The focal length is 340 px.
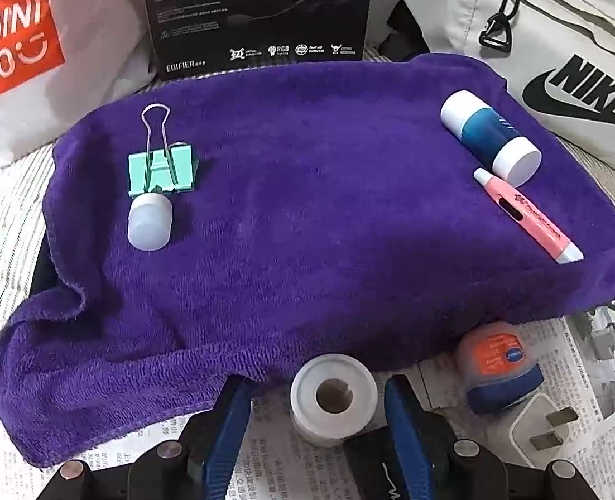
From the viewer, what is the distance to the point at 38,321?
0.108 m

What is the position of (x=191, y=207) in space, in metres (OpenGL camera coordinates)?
(-0.064, 0.025, -0.183)

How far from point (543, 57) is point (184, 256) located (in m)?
0.328

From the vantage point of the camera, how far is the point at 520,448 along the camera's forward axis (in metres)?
0.089

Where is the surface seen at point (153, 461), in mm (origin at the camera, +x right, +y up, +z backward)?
(-38, -49, -65)

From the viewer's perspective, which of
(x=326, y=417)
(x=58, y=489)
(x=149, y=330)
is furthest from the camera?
(x=149, y=330)

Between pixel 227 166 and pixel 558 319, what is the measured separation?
0.700ft

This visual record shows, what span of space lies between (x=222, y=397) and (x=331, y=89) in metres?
0.226

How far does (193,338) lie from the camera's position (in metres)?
0.137

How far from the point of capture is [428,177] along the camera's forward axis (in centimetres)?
20.3

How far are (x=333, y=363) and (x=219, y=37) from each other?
31.2 cm

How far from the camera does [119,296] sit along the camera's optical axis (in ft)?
0.480

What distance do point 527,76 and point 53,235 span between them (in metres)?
0.371

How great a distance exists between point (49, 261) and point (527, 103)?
0.380 metres

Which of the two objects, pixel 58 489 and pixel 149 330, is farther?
pixel 149 330

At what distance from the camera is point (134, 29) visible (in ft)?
0.799

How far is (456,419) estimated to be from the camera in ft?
0.394

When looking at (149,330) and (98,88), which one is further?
(98,88)

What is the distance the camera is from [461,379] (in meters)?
0.130

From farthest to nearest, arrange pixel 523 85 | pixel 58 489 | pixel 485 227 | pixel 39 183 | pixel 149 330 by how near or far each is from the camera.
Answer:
pixel 523 85
pixel 39 183
pixel 485 227
pixel 149 330
pixel 58 489

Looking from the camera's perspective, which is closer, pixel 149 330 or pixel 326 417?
pixel 326 417

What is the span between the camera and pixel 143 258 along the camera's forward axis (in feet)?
0.526

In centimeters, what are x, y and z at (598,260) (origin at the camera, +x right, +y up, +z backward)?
(14.7, 0.1, -12.8)
